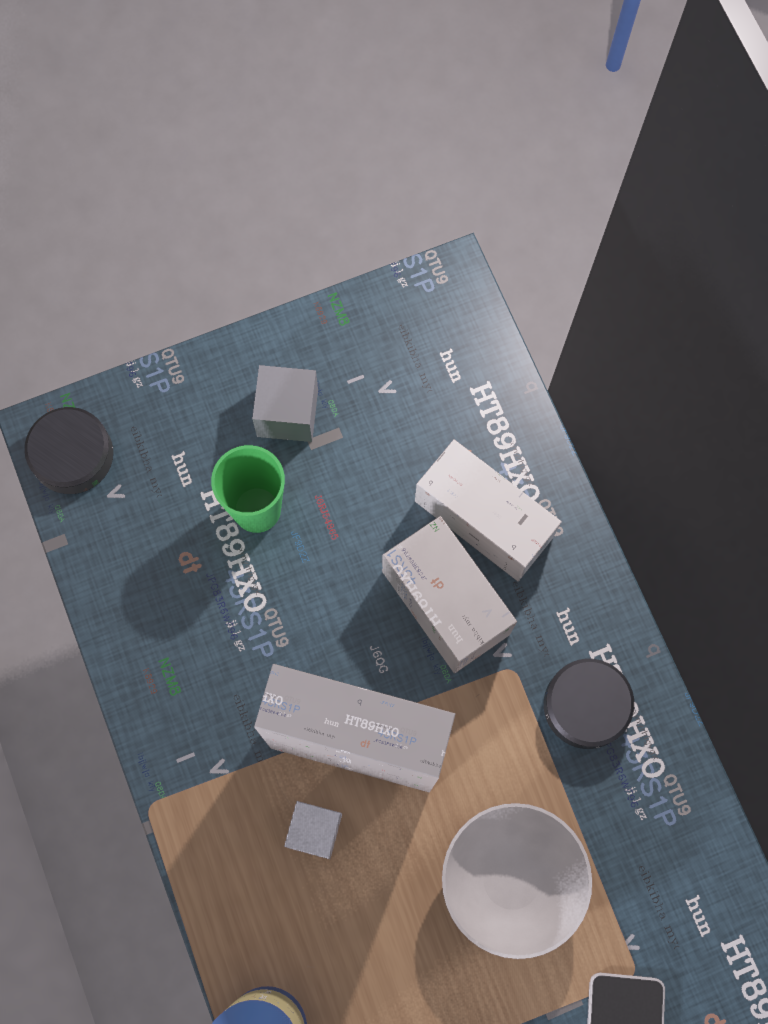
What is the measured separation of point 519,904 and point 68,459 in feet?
2.037

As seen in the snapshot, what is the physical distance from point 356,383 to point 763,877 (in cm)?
63.7

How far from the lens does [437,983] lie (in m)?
1.292

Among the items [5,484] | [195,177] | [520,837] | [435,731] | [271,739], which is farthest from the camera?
[195,177]

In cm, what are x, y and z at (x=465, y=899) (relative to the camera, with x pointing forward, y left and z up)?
(129.6, -7.7, -36.5)

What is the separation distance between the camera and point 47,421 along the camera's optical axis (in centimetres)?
139.6

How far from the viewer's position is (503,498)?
4.417ft

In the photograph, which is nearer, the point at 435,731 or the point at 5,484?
the point at 435,731

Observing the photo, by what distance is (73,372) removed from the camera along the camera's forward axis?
2374 millimetres

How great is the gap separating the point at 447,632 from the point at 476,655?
0.060 metres

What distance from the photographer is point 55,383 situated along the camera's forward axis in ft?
7.772

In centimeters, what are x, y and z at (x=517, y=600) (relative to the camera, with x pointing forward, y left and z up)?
(138.8, -13.4, -8.9)

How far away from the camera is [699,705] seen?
206.1 centimetres

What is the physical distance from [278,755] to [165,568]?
8.70 inches

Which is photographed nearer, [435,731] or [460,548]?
[435,731]

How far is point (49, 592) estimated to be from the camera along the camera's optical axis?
2.275 meters

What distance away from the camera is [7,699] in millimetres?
2229
